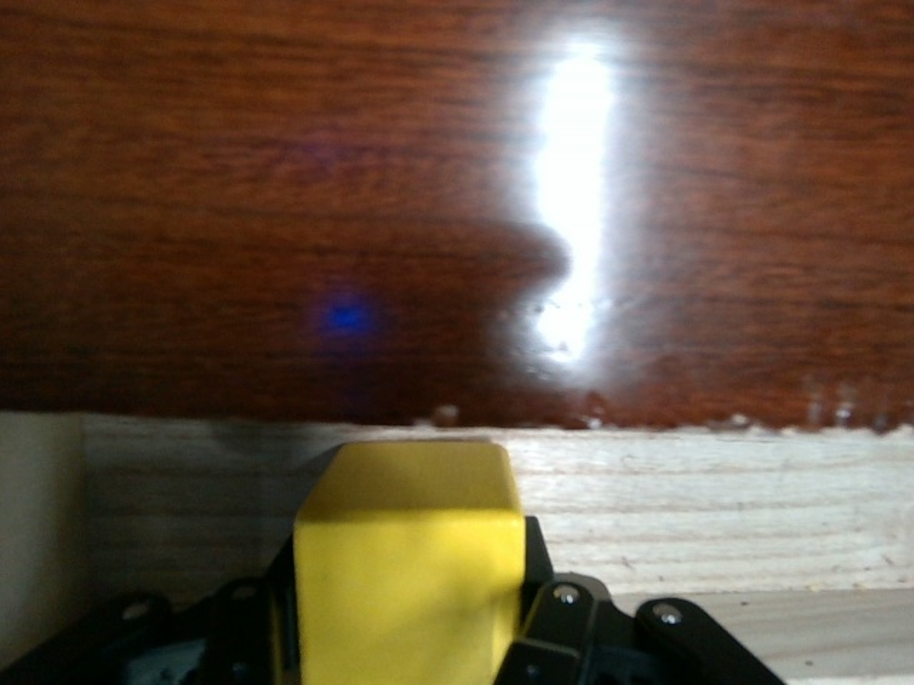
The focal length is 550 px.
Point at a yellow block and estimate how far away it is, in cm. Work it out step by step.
Location: (410, 527)
Opposite edges: (296, 562), (523, 562)
Size in the image = 523 - 296 = 227 px
True size ≈ 4.7 cm
Distance from the camera = focal length · true size / size in the image = 550 · 4.7 / 227 = 11.4 cm
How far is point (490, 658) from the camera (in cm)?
11.7
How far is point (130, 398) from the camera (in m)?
0.07
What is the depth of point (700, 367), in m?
0.08
